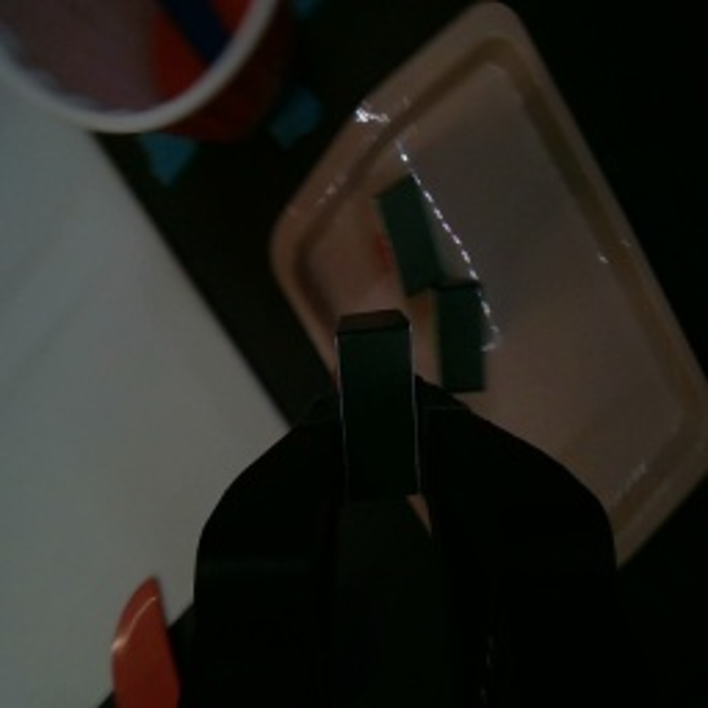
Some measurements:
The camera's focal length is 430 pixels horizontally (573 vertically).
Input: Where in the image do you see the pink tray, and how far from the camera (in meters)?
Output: (595, 236), 0.217 m
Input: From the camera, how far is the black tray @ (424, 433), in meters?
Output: There isn't a black tray in this view.
